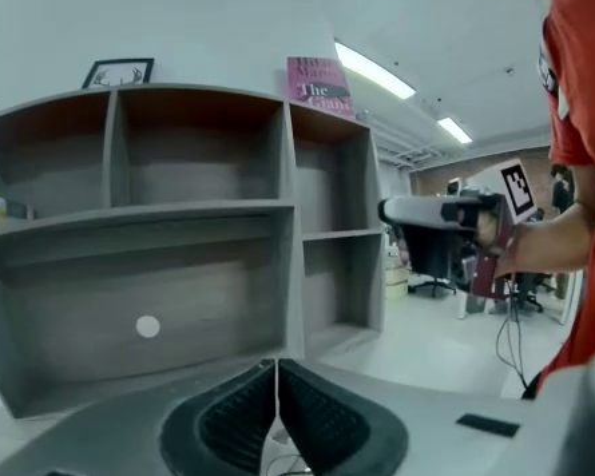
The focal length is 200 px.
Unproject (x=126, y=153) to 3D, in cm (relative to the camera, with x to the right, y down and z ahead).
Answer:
(-32.2, -17.3, 29.6)

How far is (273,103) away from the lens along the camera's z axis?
0.368 metres

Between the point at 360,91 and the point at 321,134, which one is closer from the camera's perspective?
the point at 321,134

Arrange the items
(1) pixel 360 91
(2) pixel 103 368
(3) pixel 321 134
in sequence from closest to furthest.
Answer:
(2) pixel 103 368 → (3) pixel 321 134 → (1) pixel 360 91

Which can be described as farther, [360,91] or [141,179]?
[360,91]

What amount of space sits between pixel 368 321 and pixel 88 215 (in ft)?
2.104

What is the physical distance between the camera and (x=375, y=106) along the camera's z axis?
2.613m

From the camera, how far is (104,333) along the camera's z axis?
10.80 inches

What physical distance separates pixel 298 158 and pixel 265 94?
0.670ft

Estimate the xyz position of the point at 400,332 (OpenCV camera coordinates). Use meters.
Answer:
(0.270, 0.236, 0.464)

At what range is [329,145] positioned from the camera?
585mm

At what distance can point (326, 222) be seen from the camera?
0.568 metres

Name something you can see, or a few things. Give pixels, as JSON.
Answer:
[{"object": "glasses", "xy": [290, 468]}]

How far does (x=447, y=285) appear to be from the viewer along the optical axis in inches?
91.49

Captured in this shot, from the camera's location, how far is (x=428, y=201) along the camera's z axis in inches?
7.33

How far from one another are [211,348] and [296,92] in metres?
0.675

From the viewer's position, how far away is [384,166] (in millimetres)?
4200

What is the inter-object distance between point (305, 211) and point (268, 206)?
0.207 metres
